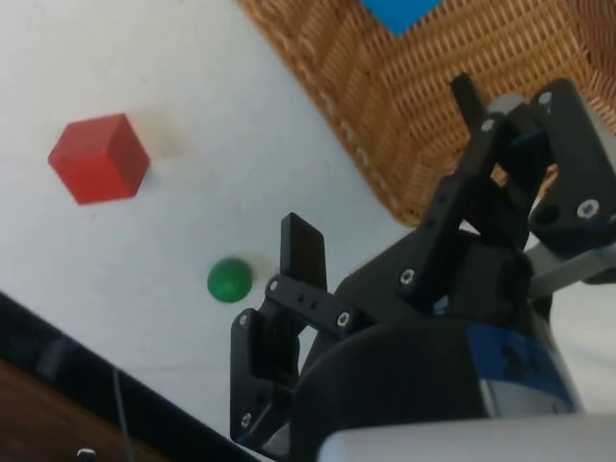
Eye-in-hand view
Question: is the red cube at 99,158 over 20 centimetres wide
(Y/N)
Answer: N

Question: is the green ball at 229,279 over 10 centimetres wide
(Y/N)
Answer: N

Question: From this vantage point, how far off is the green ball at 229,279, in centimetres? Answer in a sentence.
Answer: The camera is separated from the green ball at 229,279 by 55.8 centimetres.

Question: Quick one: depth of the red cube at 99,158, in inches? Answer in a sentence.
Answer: The red cube at 99,158 sits 17.2 inches from the camera.

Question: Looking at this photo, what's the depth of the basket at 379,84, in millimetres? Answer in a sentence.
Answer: The basket at 379,84 sits 415 millimetres from the camera.

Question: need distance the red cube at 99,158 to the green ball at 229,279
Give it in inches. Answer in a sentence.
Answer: The real-world distance between the red cube at 99,158 and the green ball at 229,279 is approximately 6.9 inches.

